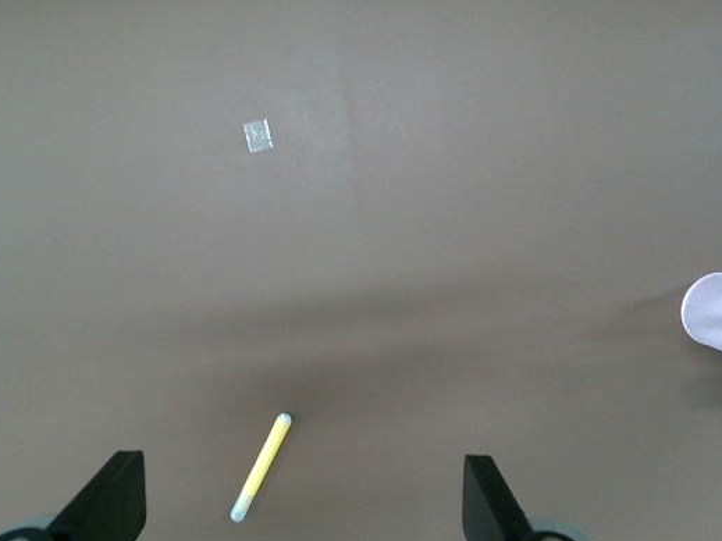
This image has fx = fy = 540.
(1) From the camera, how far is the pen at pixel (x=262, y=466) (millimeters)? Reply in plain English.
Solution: The depth is 582 mm.
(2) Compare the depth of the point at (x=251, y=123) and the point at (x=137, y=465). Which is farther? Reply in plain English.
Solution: The point at (x=251, y=123), it's more distant.
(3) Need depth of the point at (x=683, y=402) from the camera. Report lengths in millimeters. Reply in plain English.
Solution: Depth: 610 mm.
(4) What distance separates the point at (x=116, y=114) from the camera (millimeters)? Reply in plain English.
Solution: Around 530 mm.
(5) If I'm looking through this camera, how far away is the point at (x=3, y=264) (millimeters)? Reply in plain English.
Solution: It's 544 mm away.
